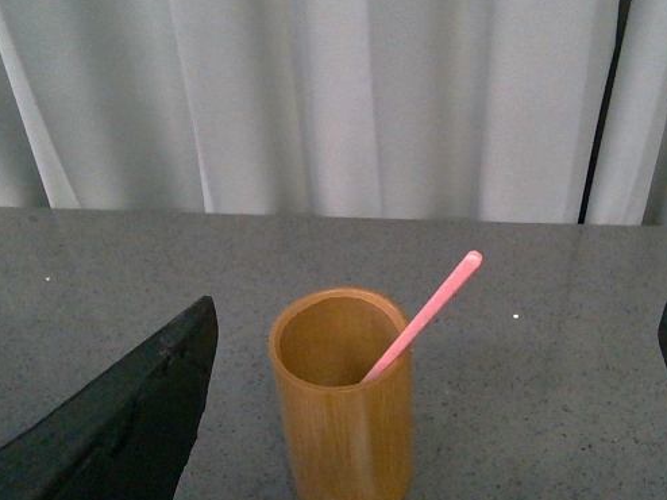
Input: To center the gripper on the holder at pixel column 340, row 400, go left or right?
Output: left
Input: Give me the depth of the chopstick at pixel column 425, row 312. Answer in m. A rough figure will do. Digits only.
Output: 0.26
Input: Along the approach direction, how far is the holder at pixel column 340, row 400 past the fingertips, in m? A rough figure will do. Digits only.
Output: 0.11
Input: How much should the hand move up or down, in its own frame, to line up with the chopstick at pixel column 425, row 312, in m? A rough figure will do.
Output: down by 0.11
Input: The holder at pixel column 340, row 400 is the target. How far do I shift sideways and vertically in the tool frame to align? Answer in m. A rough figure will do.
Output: left by 0.03, then down by 0.16
